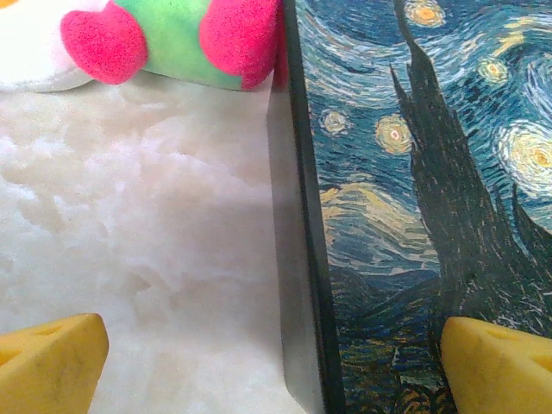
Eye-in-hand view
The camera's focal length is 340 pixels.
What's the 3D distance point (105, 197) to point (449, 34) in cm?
18.2 cm
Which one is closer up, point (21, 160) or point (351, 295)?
point (351, 295)
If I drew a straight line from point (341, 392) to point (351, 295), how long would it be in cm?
2.6 cm
